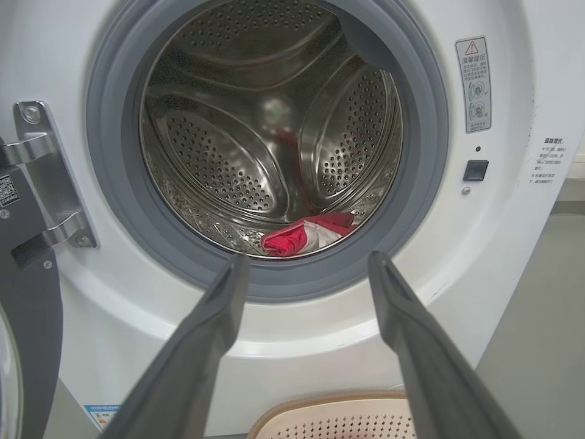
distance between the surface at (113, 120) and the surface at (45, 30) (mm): 75
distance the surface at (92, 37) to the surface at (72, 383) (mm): 411
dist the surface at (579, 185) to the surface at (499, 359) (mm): 1227
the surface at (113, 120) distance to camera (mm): 249
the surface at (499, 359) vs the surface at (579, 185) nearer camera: surface at (499, 359)
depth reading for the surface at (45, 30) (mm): 213
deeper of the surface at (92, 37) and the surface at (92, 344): surface at (92, 344)
